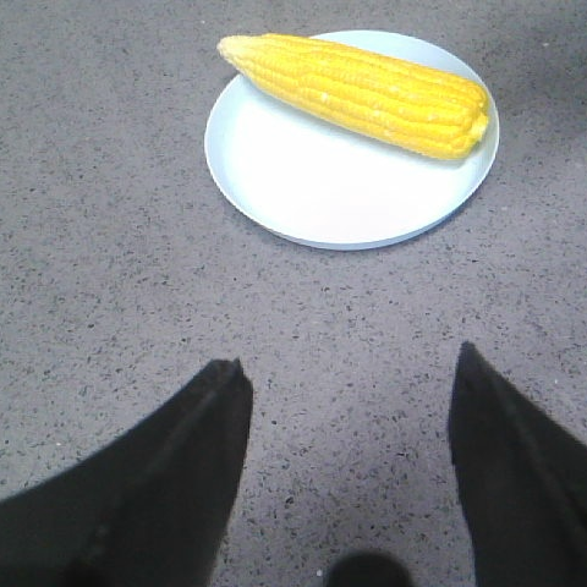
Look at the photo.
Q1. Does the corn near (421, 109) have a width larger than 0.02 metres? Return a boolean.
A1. True

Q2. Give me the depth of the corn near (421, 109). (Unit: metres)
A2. 0.348 metres.

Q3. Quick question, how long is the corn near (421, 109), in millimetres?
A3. 185 millimetres.

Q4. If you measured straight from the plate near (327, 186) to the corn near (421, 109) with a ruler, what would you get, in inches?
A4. 2.9 inches.

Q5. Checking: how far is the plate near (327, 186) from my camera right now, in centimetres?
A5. 37.0 centimetres.

